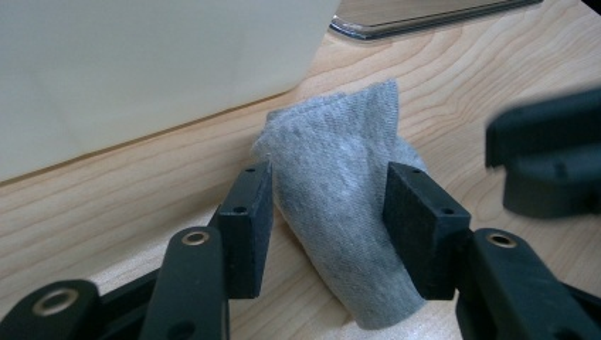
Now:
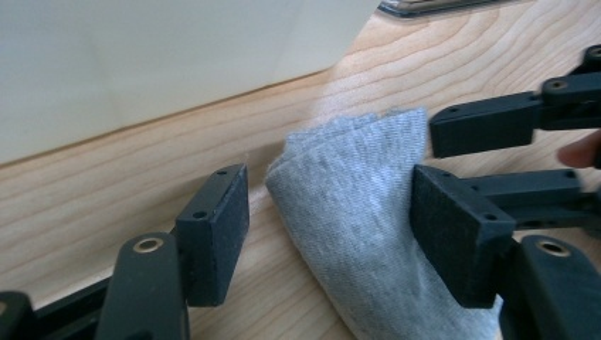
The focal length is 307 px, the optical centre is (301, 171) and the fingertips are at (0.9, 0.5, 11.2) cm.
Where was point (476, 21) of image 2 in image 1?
[440, 40]
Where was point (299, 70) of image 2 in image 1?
[259, 92]
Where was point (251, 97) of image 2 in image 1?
[213, 120]
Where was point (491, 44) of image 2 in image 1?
[454, 60]
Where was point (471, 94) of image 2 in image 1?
[435, 106]
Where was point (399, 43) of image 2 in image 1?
[362, 63]
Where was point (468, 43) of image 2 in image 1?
[431, 59]
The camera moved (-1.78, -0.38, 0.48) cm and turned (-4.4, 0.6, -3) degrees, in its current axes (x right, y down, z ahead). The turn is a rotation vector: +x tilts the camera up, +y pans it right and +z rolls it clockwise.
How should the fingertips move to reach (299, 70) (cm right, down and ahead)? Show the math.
In image 1: (259, 92)
Lens distortion: small
With the camera's turn undone = (259, 92) rotated by (4.4, -0.6, 3) degrees = (260, 64)
Disparity in x = 260 - 299 = -39 px
Pixels from centre = 260 - 301 = -41 px
Depth = (focal length × move right - pixels from centre × move ahead) / disparity = (307 × (-1.78) - (-41) × 0.48) / (-39) = (-546.46 - (-19.68)) / (-39) = -526.78 / (-39) = 13.5 cm
Right of the camera = (x - centre x) × depth / focal length = (299 - 301) × 13.5 / 307 = -0.1 cm
Down from the camera = (y - centre y) × depth / focal length = (70 - 171) × 13.5 / 307 = -4.4 cm
From the fingertips = (right, down, depth) - fingertips = (-0.1, -4.4, 13.5) - (0.9, 0.5, 11.2) = (-1.0, -4.9, 2.3) cm
Between the fingers? no
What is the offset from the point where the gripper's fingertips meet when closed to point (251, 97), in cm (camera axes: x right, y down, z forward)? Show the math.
In image 1: (213, 120)
Lens distortion: small
With the camera's turn undone = (213, 120) rotated by (4.4, -0.6, 3) degrees = (211, 90)
Disparity in x = 211 - 251 = -40 px
Pixels from centre = 211 - 301 = -90 px
Depth = (focal length × move right - pixels from centre × move ahead) / disparity = (307 × (-1.78) - (-90) × 0.48) / (-40) = (-546.46 - (-43.2)) / (-40) = -503.26 / (-40) = 12.6 cm
Right of the camera = (x - centre x) × depth / focal length = (251 - 301) × 12.6 / 307 = -2.1 cm
Down from the camera = (y - centre y) × depth / focal length = (97 - 171) × 12.6 / 307 = -3.0 cm
From the fingertips = (right, down, depth) - fingertips = (-2.1, -3.0, 12.6) - (0.9, 0.5, 11.2) = (-3.0, -3.5, 1.4) cm
Between the fingers? no
